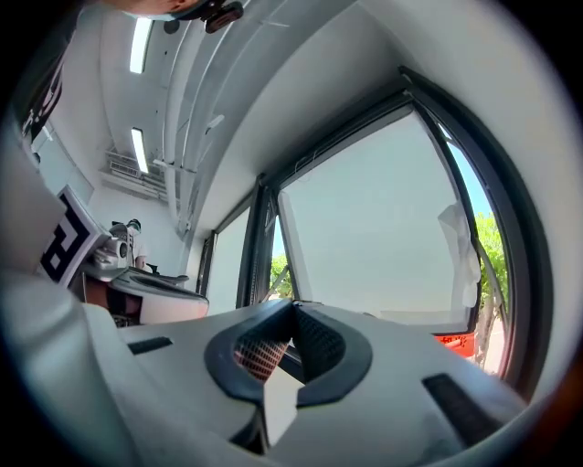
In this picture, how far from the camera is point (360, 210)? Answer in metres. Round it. Estimated at 0.49 m.
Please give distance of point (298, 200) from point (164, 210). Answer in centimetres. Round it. Straight line: 404 cm.
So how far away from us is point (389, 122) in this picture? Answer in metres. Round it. Maybe 0.35 m.
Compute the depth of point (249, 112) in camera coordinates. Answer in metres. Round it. That's 0.45 m.
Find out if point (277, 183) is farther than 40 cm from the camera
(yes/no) yes
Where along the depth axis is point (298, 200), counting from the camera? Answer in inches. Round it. About 29 in from the camera.
